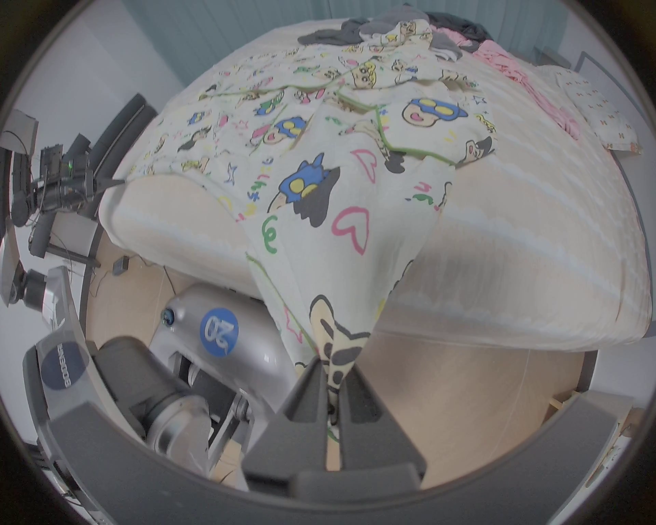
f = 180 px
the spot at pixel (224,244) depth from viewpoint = 5.8 in
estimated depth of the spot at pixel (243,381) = 10.6 in
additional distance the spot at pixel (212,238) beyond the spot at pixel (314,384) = 3.5 in
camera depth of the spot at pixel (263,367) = 10.9 in
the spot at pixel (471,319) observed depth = 4.5 in
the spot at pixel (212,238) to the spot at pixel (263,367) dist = 9.6 in
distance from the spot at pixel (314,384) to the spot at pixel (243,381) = 12.0 in
